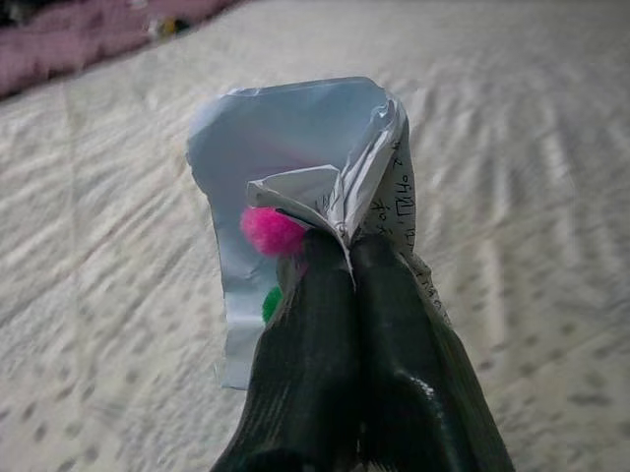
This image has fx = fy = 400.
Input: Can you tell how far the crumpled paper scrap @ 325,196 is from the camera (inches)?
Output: The crumpled paper scrap @ 325,196 sits about 4.1 inches away.
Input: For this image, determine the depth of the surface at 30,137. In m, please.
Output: Estimated at 0.495 metres.
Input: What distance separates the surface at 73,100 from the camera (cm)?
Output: It's 59.0 centimetres away.
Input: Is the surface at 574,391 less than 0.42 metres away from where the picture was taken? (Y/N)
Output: Y
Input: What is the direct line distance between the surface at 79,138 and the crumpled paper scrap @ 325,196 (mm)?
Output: About 485 millimetres apart.
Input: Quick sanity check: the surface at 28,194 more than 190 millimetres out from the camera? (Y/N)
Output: Y
